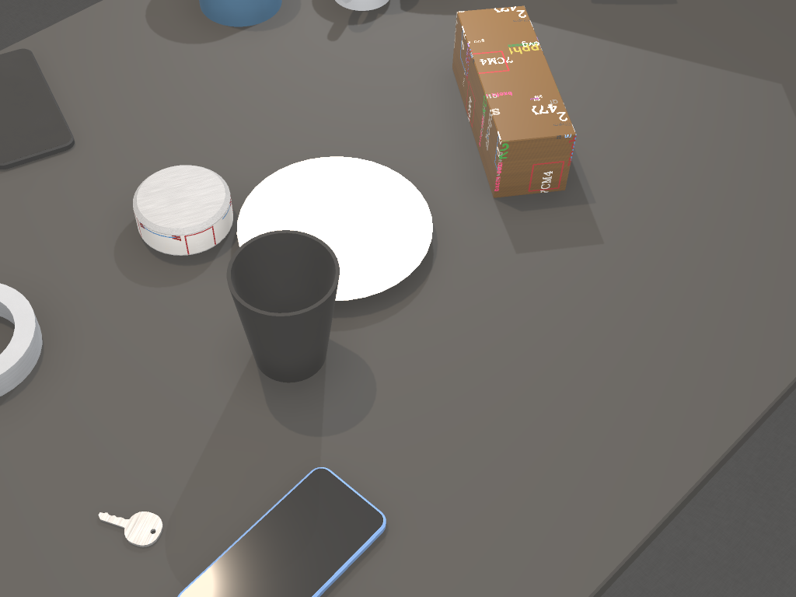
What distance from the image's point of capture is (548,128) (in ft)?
3.115

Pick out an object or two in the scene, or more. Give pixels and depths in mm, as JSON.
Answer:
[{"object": "cup", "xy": [283, 288], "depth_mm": 860}, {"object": "key", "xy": [137, 527], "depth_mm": 773}]

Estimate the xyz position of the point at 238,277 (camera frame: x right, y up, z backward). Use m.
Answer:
(-0.122, 0.016, -0.814)

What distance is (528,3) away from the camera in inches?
46.53

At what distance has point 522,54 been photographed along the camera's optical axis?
1014mm

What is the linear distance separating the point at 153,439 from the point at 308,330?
150mm

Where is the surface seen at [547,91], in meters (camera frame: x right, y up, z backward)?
(0.137, 0.190, -0.981)

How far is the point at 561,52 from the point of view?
1130 mm

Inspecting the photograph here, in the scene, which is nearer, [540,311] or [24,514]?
[24,514]

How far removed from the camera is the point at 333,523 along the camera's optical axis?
2.535 ft

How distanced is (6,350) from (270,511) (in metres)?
0.252

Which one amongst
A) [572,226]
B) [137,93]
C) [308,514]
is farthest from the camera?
[137,93]

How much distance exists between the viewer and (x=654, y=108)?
3.535 ft

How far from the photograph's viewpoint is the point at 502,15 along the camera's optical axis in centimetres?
105.0

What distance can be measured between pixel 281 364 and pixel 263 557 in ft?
0.502

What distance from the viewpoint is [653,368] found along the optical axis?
34.51 inches

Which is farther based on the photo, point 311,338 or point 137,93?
point 137,93

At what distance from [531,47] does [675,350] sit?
12.93 inches
